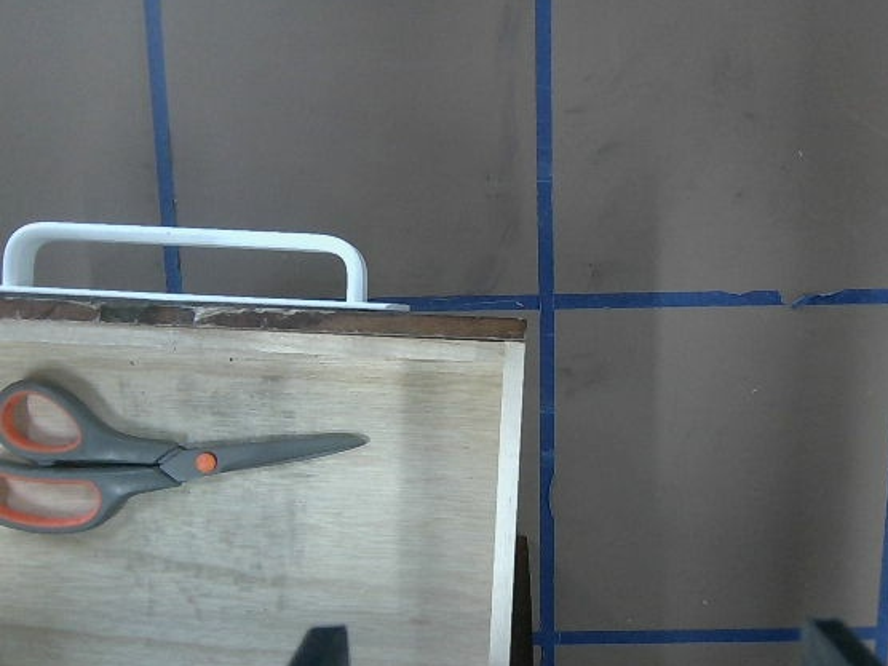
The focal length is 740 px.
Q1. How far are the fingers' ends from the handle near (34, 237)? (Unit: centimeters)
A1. Looks like 30.9 centimeters.

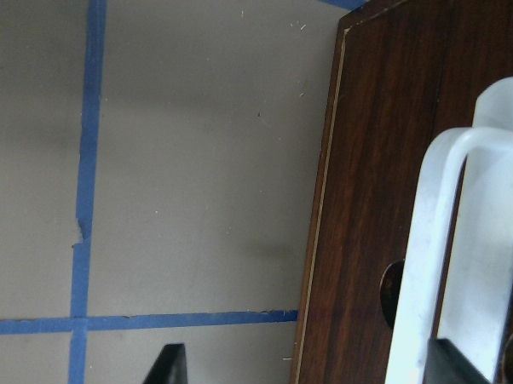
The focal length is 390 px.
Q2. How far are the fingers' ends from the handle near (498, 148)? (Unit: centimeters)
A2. Looks like 11.1 centimeters.

